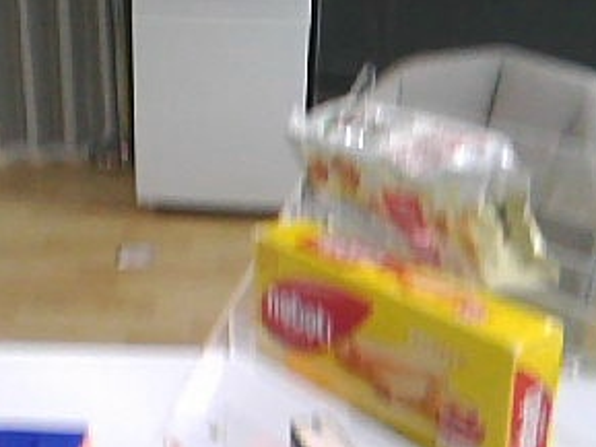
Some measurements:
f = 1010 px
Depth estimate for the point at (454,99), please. Somewhere near 65.2 in.
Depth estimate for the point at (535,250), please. Somewhere near 21.8 in.
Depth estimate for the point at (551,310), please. Somewhere near 20.8 in.
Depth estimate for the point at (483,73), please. Somewhere near 65.2 in.
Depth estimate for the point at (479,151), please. Somewhere near 20.9 in.
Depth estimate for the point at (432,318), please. Somewhere near 20.2 in.
